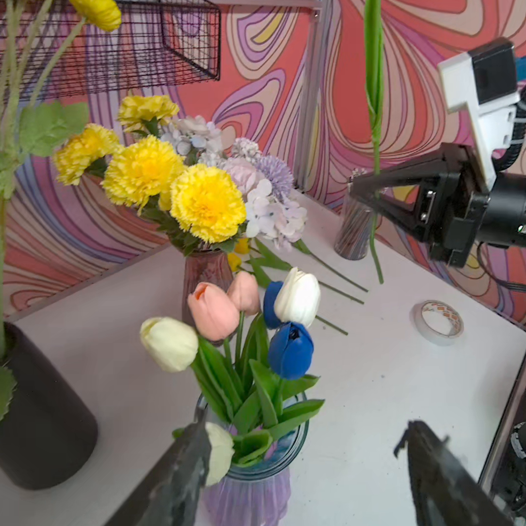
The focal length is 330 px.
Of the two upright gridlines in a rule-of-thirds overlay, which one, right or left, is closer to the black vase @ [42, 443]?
left
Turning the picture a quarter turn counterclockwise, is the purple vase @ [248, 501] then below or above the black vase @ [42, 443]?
above
